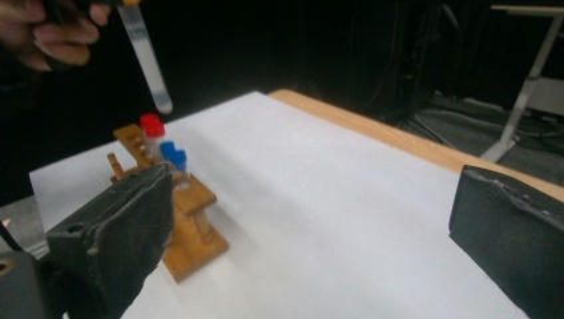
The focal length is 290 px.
nearer the camera? the spot at (478, 125) or the spot at (197, 271)
the spot at (197, 271)
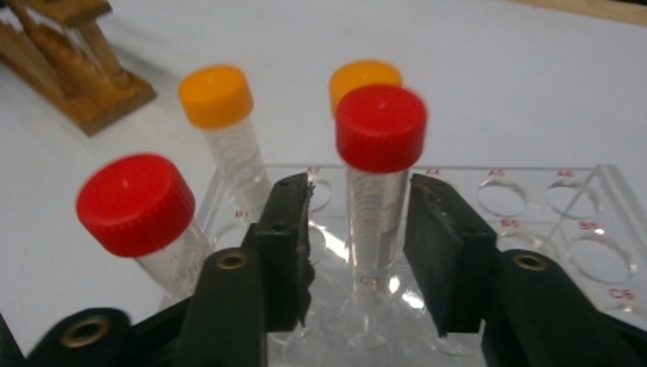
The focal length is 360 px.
nearer the camera? the spot at (154, 146) or the spot at (352, 143)
the spot at (352, 143)
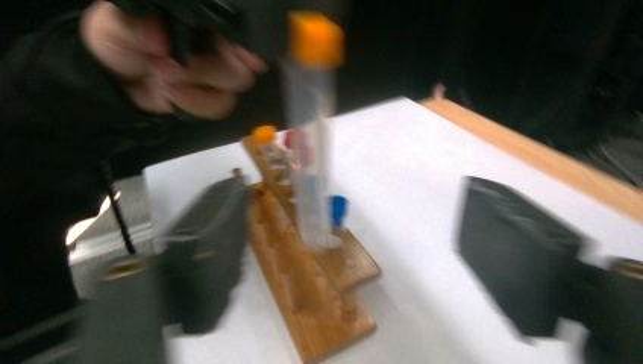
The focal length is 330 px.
nearer the camera? the spot at (570, 119) or the spot at (633, 217)
the spot at (633, 217)
